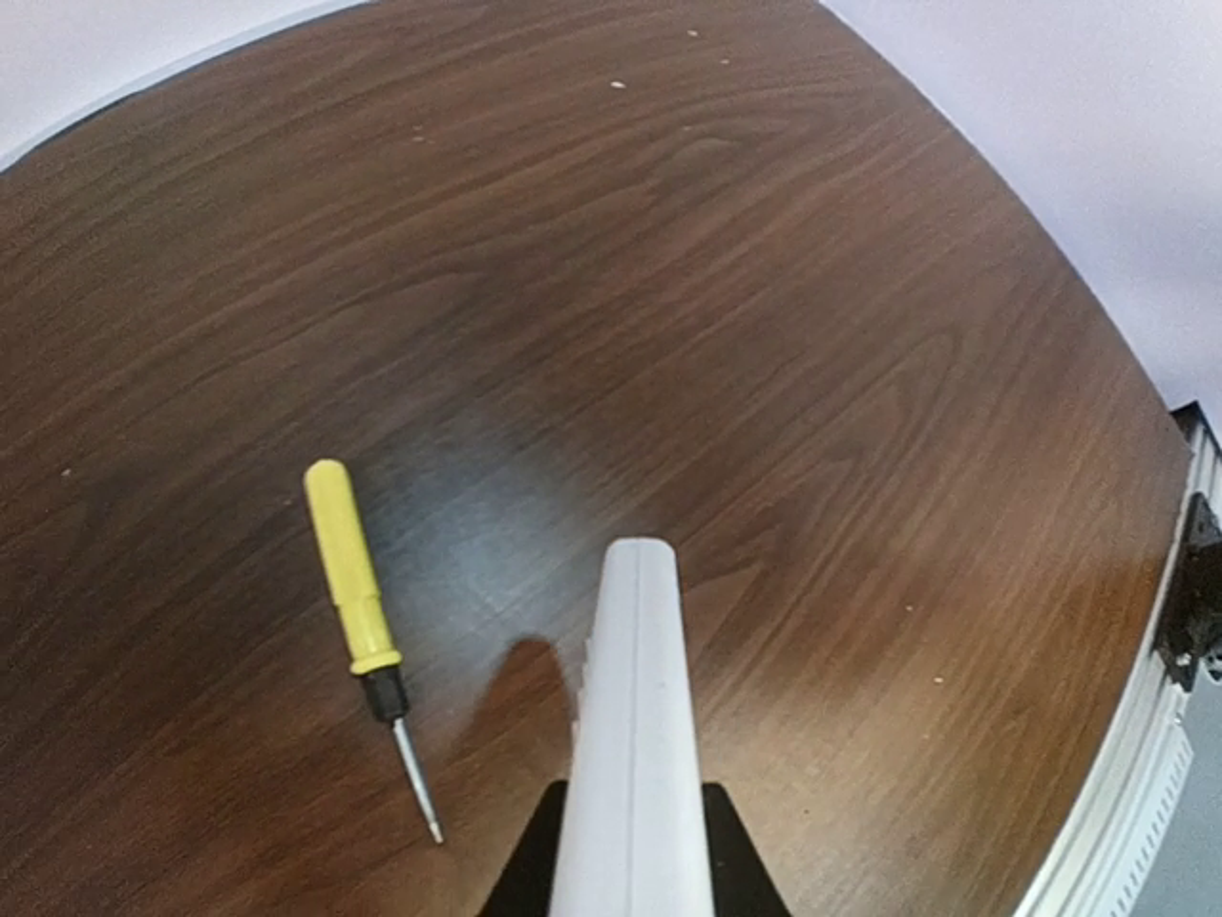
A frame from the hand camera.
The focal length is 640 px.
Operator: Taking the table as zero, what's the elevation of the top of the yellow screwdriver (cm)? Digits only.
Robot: 1.7
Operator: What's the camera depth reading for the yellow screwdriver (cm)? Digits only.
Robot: 21.3
